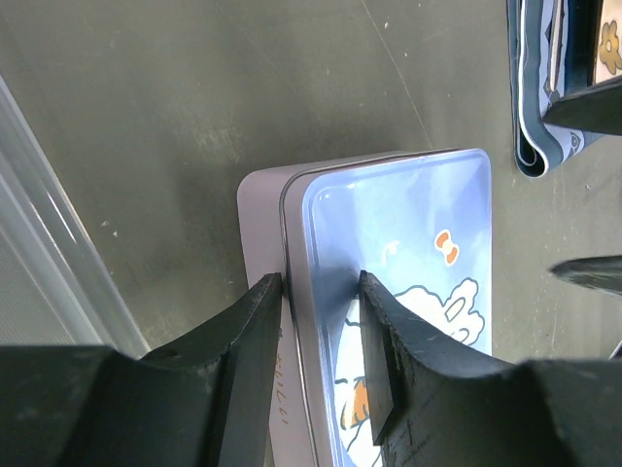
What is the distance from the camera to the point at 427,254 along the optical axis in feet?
0.56

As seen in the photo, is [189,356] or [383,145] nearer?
[189,356]

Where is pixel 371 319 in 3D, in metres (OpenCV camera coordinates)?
(0.016, 0.025, 0.111)

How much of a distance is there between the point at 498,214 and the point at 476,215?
0.442ft

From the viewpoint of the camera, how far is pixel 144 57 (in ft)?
0.45

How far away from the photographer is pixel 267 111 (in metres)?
0.17

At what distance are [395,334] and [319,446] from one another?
0.314 feet

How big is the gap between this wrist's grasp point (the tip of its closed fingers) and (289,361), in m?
0.03

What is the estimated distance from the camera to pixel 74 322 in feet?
0.45

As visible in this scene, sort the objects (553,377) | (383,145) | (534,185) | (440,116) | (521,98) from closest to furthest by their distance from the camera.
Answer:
1. (553,377)
2. (383,145)
3. (440,116)
4. (521,98)
5. (534,185)

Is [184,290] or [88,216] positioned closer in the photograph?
[88,216]

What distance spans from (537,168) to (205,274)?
0.27 meters

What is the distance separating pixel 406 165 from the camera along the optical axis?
0.501 feet

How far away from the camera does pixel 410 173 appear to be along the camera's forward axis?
154 mm

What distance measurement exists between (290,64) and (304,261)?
0.313 feet

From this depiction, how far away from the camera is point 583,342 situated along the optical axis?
48.7 cm

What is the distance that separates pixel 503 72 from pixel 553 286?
9.45 inches

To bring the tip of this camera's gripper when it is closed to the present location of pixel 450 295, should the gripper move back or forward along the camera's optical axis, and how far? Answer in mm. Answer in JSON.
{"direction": "forward", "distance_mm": 36}

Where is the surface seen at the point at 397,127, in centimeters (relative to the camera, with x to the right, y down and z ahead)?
(4.7, -6.1, 21.9)

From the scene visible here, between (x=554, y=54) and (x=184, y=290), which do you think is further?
(x=554, y=54)

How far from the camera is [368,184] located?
142 mm

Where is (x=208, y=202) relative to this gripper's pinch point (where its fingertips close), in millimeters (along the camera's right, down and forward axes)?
(-46, -32, 11)

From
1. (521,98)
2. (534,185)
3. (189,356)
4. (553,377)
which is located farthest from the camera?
(534,185)

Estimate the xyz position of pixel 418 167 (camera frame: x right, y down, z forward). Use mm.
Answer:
(42, -27, 156)

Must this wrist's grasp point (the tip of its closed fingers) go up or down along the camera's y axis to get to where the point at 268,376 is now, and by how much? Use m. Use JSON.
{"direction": "down", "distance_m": 0.025}

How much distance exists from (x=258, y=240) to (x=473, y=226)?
0.349 feet

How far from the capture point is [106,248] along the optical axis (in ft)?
0.46
